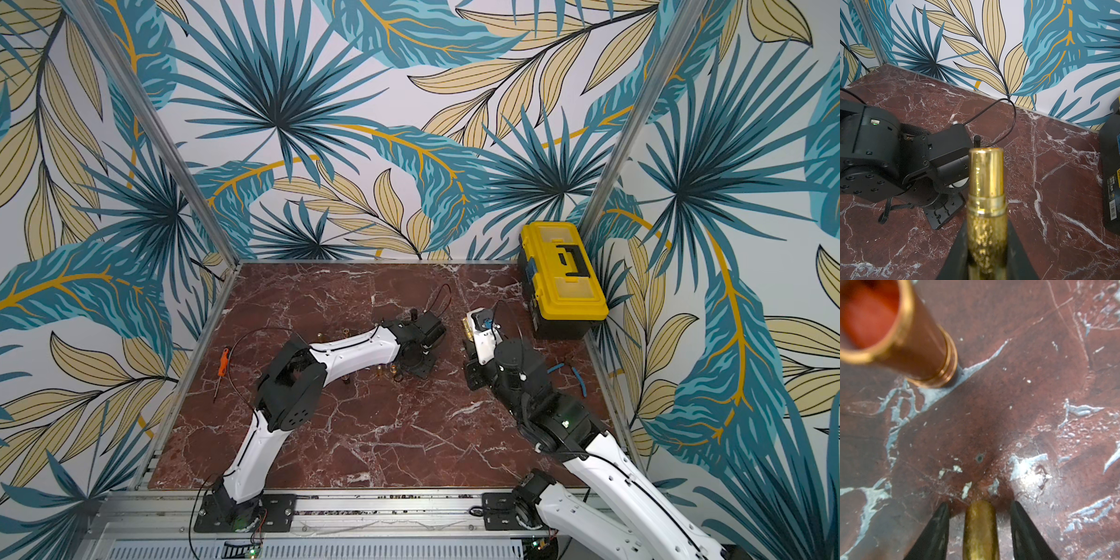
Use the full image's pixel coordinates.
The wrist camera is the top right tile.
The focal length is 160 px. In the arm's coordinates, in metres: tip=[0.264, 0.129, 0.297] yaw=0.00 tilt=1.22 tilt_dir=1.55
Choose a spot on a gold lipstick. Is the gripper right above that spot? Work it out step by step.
Gold lipstick: pixel (986, 174)
Where the gripper would land: (986, 227)
Error right in the picture ≈ -0.003 m
Error up in the picture ≈ 0.008 m
Picture right, in the arm's axes = (cos(yaw), sin(yaw)) = (cos(0.00), sin(0.00)) = (1.000, 0.000)
Picture up, in the arm's axes = (-sin(yaw), cos(yaw)) = (0.000, 1.000)
Move = error right * picture right + error up * picture up = -0.003 * (1.000, 0.000) + 0.008 * (0.000, 1.000) = (-0.003, 0.008) m
Target = tip + move = (0.264, 0.129) + (-0.003, 0.008) = (0.261, 0.137) m
Length of the move = sqrt((-0.003)^2 + 0.008^2) = 0.009 m
Lined up (within 0.02 m)? 0.009 < 0.02, so yes
